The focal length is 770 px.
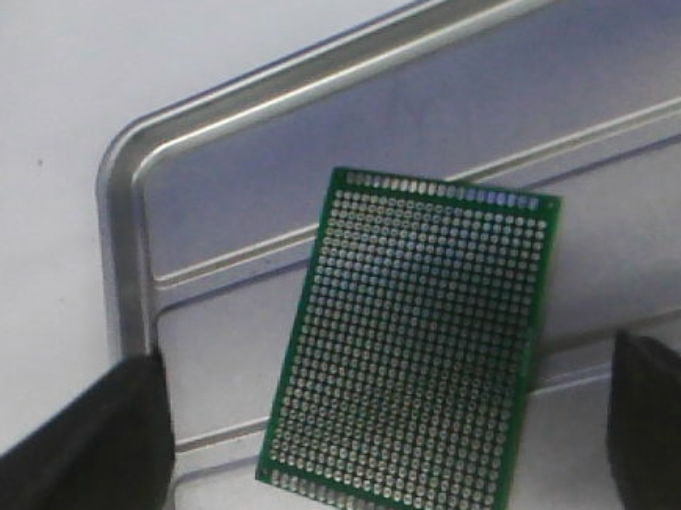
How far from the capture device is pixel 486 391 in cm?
17.7

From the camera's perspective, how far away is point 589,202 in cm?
17.7

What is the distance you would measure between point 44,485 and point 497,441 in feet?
0.370

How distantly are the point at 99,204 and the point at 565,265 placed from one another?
0.449 feet

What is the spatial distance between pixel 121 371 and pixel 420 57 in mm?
129

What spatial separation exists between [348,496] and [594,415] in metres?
0.060

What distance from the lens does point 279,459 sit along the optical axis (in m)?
0.195

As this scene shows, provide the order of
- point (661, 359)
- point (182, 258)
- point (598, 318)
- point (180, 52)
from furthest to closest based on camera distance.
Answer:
point (180, 52) → point (182, 258) → point (598, 318) → point (661, 359)

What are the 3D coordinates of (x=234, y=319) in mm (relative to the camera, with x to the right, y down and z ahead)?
(-28, 17, 211)

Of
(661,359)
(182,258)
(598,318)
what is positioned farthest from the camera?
(182,258)

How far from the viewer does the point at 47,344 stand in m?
0.239

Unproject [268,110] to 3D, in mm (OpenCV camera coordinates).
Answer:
(-21, -42, 220)

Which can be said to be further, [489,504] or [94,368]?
[94,368]

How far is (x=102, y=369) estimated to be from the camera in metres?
0.228

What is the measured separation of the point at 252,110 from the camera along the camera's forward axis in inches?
8.72

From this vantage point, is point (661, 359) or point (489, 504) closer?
point (661, 359)

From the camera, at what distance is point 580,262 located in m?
0.176

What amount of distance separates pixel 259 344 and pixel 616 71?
0.113m

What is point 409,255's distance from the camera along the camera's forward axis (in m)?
0.192

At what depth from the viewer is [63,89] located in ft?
0.852

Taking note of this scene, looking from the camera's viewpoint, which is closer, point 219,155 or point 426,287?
point 426,287

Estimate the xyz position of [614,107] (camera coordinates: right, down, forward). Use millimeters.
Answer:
(65, -35, 180)
